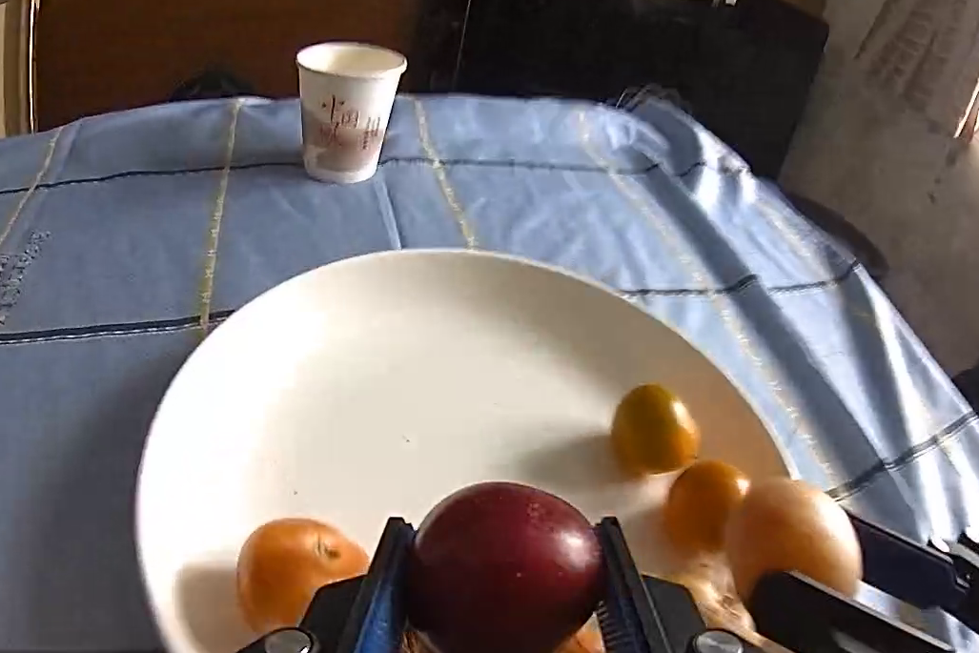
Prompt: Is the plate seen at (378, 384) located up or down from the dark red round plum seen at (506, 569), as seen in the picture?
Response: up

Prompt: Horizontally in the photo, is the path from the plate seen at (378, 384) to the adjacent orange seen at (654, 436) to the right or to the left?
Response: right

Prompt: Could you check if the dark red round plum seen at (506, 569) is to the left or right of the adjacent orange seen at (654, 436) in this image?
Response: left

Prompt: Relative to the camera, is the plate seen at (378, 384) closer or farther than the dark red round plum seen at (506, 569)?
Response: farther

